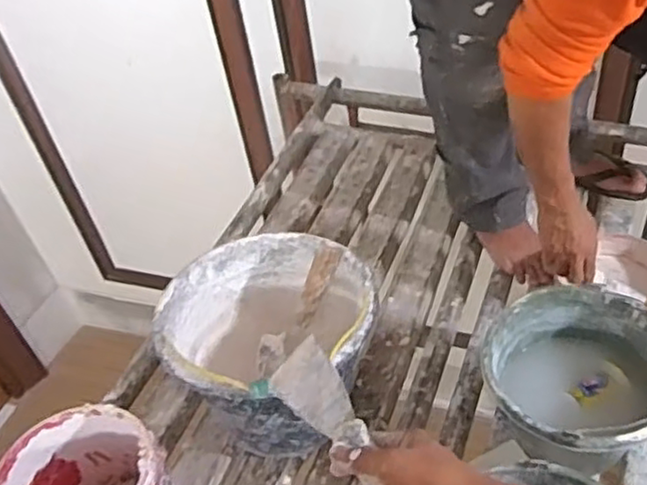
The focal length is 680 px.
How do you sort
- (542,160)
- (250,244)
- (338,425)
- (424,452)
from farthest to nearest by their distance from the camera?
(250,244), (542,160), (338,425), (424,452)

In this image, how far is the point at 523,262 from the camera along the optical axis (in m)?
1.148

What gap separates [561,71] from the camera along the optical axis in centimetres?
77.6

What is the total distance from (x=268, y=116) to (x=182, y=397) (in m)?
1.167

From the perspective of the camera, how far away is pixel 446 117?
42.37 inches

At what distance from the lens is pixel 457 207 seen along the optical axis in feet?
3.974

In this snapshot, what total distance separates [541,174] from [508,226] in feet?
0.935

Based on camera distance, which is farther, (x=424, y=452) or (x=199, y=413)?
(x=199, y=413)

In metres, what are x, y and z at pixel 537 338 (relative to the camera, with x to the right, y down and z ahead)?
(0.307, 0.138, 0.937)

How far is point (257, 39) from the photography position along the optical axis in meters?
1.945

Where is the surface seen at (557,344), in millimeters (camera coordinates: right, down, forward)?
(343, 150, 955)

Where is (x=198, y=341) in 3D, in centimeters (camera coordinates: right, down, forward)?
(-17.0, 13.9, 98.0)

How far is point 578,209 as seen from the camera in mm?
958

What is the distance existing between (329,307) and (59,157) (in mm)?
2045

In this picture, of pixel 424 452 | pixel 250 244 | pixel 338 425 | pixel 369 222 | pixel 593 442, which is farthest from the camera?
pixel 369 222

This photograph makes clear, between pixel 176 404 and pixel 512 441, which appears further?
pixel 176 404

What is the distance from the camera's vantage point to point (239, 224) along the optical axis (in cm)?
136.8

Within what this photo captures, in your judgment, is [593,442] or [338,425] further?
[593,442]

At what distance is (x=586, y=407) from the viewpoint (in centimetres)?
86.8

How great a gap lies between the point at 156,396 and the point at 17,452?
0.891 ft

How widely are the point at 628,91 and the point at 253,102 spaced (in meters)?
1.047

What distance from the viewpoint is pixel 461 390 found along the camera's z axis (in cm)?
100.9

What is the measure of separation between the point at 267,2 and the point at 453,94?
1.005m
